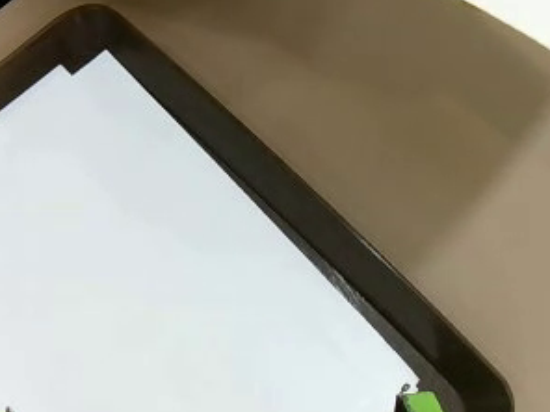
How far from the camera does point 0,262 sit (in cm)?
38.8

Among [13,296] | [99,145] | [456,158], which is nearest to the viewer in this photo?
[13,296]

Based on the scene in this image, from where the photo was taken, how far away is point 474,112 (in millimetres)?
470

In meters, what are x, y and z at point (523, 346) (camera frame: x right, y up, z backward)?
(0.169, -0.092, -0.424)

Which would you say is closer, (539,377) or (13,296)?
(13,296)

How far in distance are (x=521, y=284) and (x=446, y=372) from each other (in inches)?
3.34

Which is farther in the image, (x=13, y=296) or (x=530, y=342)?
(x=530, y=342)

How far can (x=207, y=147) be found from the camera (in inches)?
16.84

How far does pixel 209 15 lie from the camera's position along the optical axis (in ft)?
1.522

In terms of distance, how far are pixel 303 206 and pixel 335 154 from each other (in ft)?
0.171

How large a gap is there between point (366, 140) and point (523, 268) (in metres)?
0.139

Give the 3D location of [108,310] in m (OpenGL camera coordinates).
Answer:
(-0.099, -0.063, -0.389)

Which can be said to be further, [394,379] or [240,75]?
[240,75]

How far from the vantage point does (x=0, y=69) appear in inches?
16.07

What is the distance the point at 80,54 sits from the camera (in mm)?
435

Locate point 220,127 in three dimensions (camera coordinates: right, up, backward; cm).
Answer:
(-3.4, 5.0, -42.0)

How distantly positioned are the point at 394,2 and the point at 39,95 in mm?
269

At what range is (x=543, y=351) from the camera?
42.5 centimetres

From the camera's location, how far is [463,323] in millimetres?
422

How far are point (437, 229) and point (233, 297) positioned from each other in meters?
0.145

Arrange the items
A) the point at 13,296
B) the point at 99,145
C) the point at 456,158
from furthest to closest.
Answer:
the point at 456,158 > the point at 99,145 > the point at 13,296

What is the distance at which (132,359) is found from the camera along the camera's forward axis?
382 mm

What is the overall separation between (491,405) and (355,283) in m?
0.116
